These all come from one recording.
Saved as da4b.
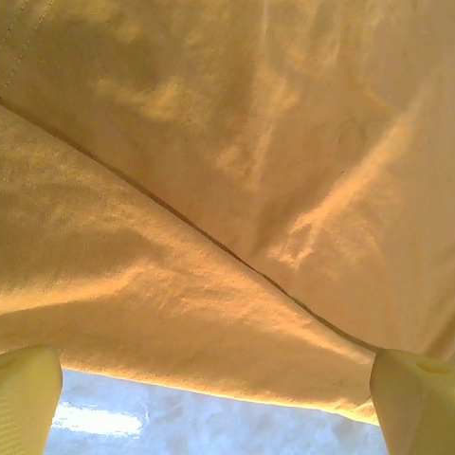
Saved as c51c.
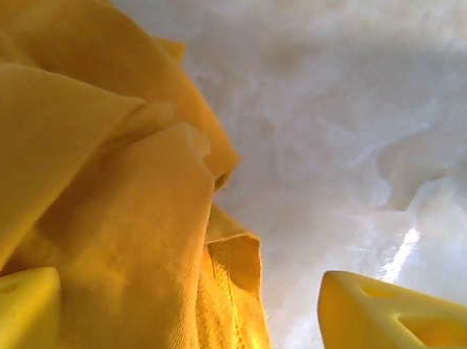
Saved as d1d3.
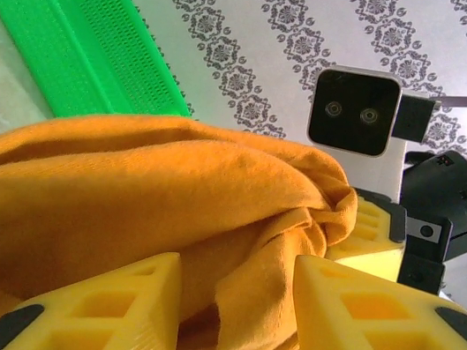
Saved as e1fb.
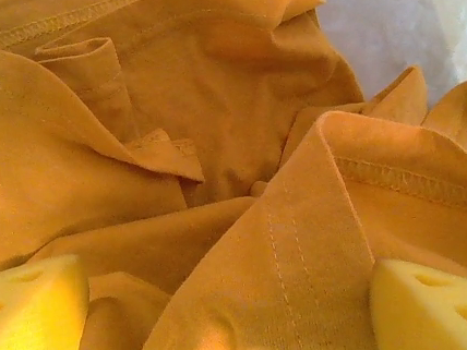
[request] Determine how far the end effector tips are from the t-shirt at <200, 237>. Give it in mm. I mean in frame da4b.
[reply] 89 mm from the fingertips.
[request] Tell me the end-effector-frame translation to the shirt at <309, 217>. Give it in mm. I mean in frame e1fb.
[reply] Approximately 20 mm to the right, 5 mm up and 15 mm forward.
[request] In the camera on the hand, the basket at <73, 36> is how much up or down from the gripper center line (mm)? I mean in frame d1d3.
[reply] Nudge it 9 mm up.
